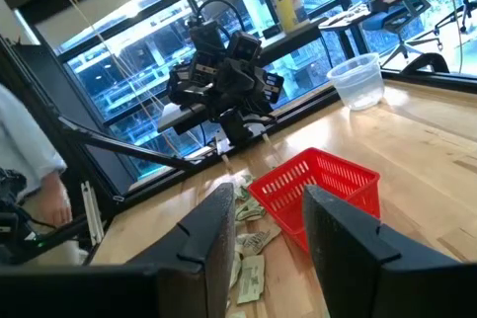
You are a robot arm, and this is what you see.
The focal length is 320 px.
gripper tip distance to the red basket at (314, 168): 36.6 cm.
